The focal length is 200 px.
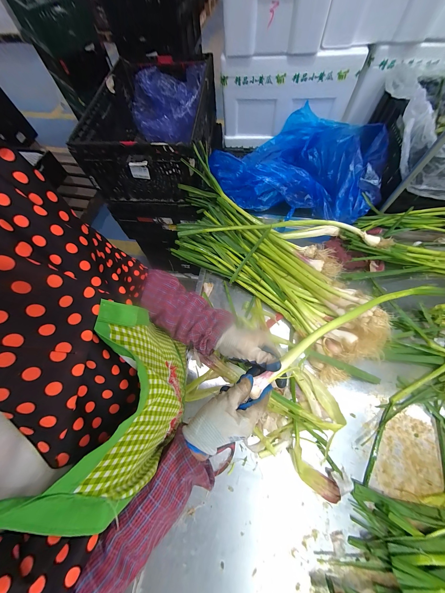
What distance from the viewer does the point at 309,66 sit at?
0.650 meters

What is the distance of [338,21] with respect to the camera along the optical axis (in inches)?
25.23

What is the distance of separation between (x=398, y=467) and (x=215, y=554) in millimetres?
428

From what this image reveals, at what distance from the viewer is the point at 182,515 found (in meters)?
0.423

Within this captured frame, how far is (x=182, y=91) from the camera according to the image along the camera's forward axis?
2.579ft

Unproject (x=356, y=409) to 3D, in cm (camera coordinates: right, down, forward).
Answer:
(32.8, 27.7, 49.0)

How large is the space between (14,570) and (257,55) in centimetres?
111.1

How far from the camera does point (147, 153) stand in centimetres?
61.7

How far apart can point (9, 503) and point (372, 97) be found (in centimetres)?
119.9

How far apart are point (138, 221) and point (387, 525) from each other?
1.139 meters

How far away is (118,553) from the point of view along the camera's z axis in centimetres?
22.2

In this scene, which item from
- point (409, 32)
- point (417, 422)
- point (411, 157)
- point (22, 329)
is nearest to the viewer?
point (22, 329)

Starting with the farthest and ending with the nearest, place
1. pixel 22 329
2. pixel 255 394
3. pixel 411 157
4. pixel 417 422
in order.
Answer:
pixel 411 157 > pixel 417 422 > pixel 255 394 > pixel 22 329

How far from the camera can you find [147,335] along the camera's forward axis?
0.877 ft

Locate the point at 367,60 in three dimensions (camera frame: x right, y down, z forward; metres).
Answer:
(0.459, -0.749, 0.638)

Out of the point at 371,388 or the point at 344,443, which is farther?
the point at 371,388

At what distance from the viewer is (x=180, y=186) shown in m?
0.710

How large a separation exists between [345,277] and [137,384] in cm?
63.0

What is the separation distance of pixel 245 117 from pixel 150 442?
1083 mm

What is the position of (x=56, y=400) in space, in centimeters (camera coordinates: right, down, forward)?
(-12.1, 7.6, 14.6)

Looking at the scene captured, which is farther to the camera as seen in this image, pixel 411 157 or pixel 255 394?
pixel 411 157

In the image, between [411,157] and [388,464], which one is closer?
[388,464]

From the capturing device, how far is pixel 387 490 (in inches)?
16.87
